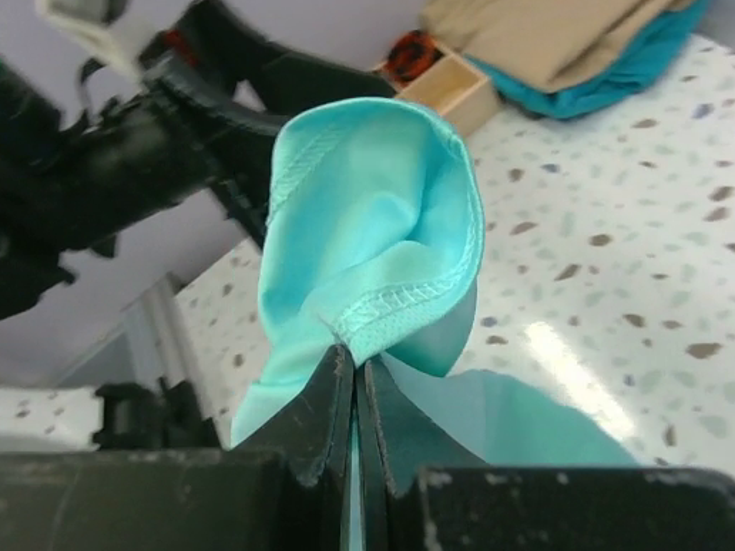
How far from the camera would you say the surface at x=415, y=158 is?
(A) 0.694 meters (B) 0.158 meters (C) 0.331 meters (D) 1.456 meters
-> B
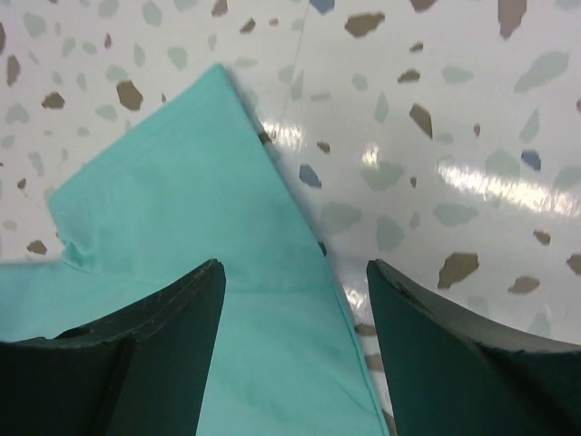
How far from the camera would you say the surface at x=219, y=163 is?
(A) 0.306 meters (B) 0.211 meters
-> B
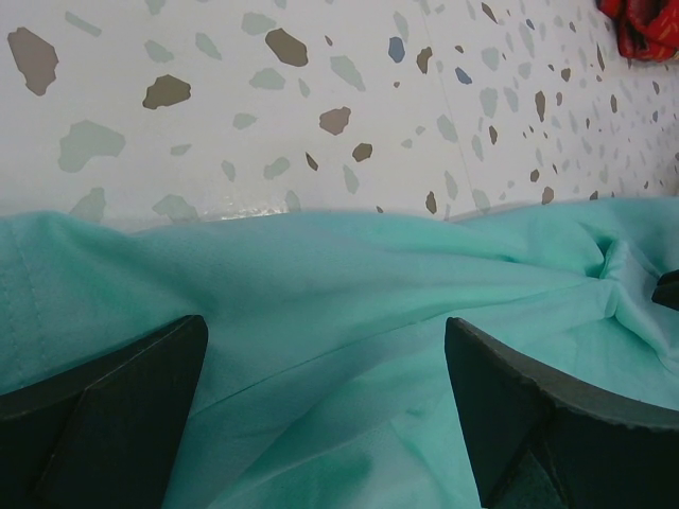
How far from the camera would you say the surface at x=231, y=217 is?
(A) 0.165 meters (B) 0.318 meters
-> A
